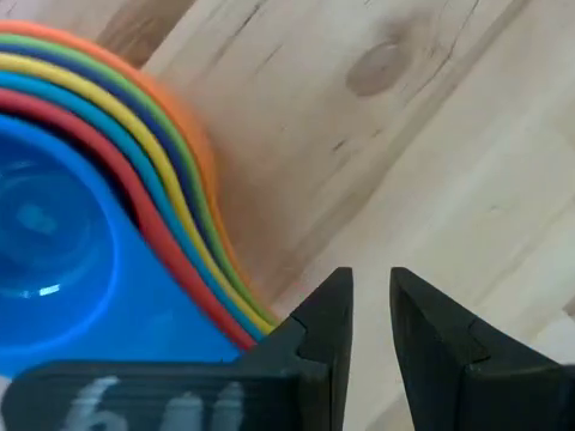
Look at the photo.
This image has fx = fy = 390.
How far left or right should I steer the arm to line up with the blue cup, in inches?
Answer: 3.0 inches to the left
What is the distance between the camera and the blue cup, in inches?
Answer: 3.7 inches
